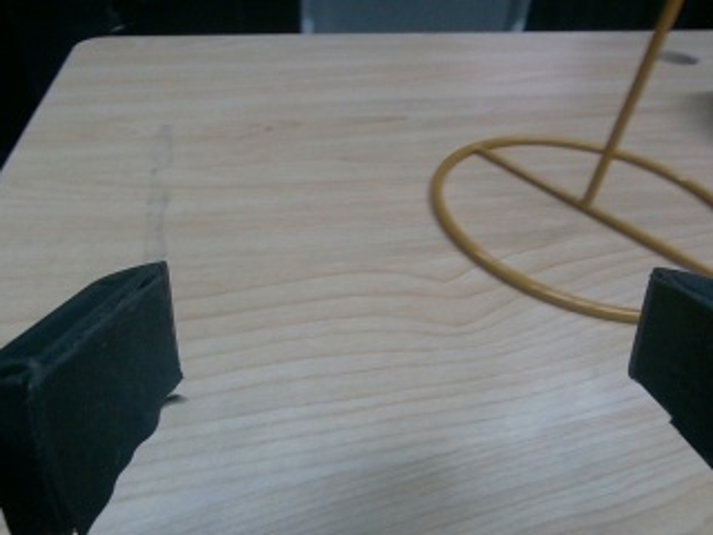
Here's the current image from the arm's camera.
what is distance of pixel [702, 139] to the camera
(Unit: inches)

13.1in.

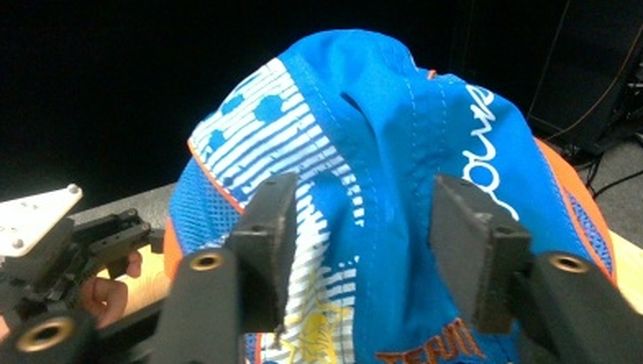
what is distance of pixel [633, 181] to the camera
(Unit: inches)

52.9in.

